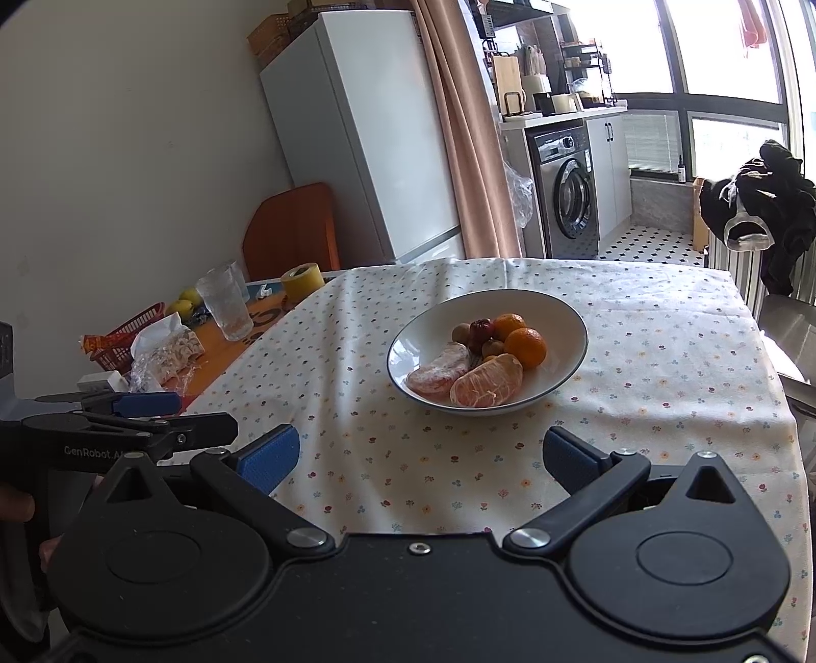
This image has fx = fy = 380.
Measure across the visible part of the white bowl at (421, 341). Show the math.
Real size ≈ 20.0 cm
Edges: (388, 369), (587, 336)
Apparent size = √((587 − 388)² + (369 − 336)²) = 202 px
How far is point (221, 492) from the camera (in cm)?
6.7
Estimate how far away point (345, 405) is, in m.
0.400
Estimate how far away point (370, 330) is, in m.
0.534
